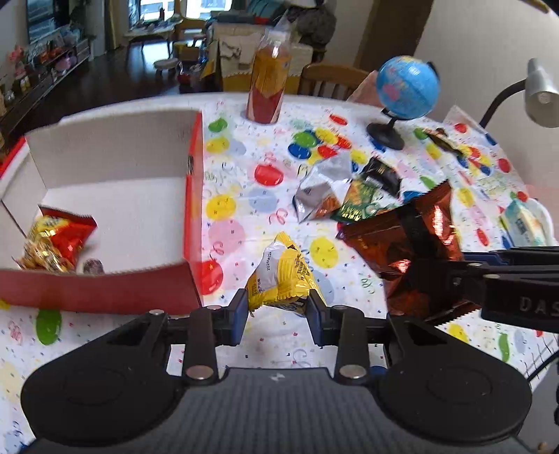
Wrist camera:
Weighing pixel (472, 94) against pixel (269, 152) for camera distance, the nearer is pixel (269, 152).
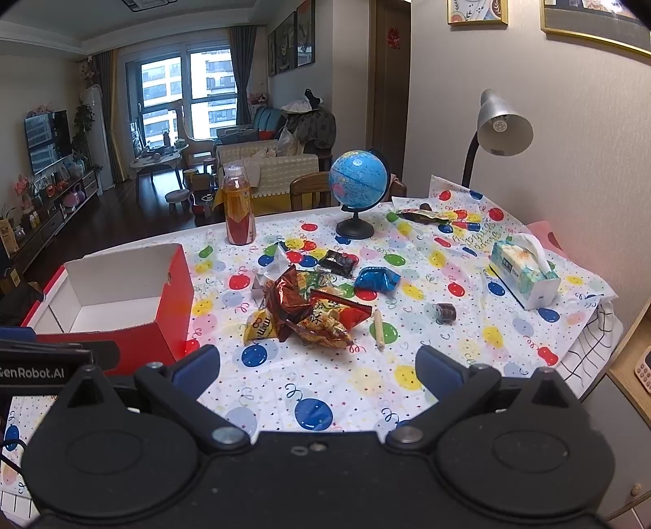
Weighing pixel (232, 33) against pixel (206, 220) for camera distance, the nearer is pixel (206, 220).
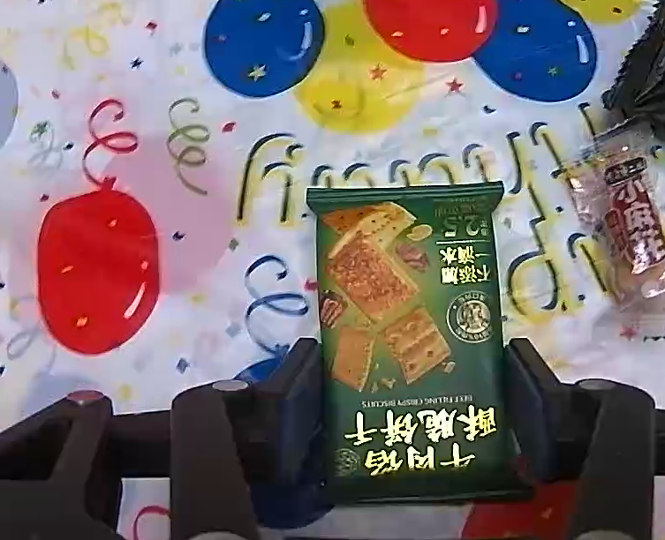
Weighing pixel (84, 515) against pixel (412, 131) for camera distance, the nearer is pixel (84, 515).
